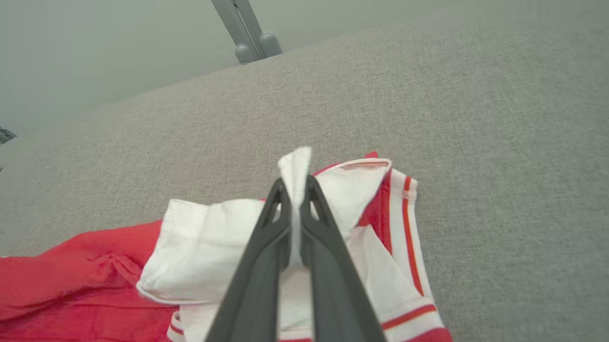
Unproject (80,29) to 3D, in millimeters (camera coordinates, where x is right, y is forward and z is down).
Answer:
(-539, 627, -341)

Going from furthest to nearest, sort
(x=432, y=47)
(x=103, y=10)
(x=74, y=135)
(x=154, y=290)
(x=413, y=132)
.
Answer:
(x=103, y=10)
(x=74, y=135)
(x=432, y=47)
(x=413, y=132)
(x=154, y=290)

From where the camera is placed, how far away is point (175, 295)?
139mm

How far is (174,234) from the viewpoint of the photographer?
0.137 m

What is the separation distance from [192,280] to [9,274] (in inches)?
7.73

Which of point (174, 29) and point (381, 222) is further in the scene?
point (174, 29)

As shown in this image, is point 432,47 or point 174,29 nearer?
point 432,47

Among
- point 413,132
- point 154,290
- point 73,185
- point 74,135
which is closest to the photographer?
point 154,290

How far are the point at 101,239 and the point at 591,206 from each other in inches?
13.01

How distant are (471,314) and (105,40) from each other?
33.89 inches

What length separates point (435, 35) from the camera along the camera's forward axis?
0.297m

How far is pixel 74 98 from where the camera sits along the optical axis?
807mm

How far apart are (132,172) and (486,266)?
0.323 m

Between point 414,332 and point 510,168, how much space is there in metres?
0.127

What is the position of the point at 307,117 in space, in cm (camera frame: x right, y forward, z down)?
(0.2, 27.2, -5.1)

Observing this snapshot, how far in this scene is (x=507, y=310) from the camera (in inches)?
6.13

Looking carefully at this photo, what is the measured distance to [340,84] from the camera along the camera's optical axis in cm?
28.8

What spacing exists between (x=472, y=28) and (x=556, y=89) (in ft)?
0.357

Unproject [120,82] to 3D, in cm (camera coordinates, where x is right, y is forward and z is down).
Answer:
(-51.9, 76.0, -24.9)

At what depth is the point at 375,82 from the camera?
10.82 inches

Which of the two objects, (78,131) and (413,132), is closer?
(413,132)

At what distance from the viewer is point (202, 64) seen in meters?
0.716

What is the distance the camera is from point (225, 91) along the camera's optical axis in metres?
0.347
